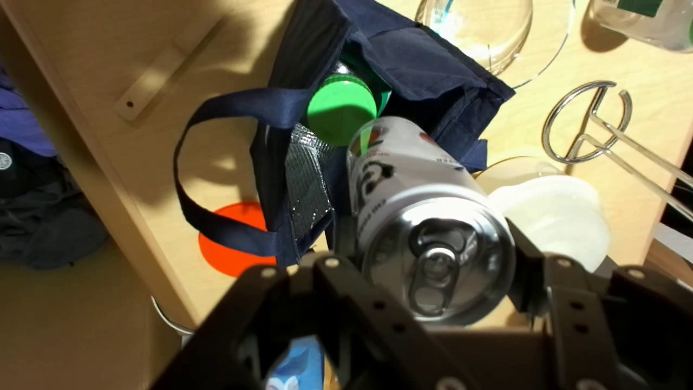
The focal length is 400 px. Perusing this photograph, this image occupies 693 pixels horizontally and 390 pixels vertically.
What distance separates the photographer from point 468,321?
0.503 ft

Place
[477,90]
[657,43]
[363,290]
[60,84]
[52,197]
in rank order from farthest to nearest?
1. [52,197]
2. [60,84]
3. [657,43]
4. [477,90]
5. [363,290]

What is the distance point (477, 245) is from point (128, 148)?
519mm

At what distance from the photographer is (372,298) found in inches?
3.86

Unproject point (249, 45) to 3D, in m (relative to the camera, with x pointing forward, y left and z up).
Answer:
(0.474, 0.119, 0.180)

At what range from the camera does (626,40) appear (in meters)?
0.544

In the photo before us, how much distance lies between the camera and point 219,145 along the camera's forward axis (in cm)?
54.5

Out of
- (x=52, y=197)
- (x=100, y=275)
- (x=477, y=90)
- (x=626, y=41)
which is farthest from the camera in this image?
(x=100, y=275)

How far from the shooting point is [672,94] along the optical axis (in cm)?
60.5

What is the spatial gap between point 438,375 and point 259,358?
50 mm

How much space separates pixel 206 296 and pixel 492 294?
0.655 metres

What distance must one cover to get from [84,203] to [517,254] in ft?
2.910

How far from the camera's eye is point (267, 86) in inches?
19.88

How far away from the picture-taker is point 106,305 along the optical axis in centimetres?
81.2

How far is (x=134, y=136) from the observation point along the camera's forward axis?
51.9 cm

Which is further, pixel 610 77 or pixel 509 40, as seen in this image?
pixel 610 77

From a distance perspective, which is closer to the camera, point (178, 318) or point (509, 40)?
point (509, 40)

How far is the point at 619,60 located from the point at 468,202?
1.875 ft

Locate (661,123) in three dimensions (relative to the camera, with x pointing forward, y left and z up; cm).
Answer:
(63.3, -49.7, 11.6)

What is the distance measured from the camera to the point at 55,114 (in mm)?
544

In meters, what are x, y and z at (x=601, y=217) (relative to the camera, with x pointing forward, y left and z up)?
(0.580, -0.367, -0.032)

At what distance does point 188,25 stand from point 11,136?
0.445 meters

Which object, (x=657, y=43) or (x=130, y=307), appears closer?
(x=657, y=43)
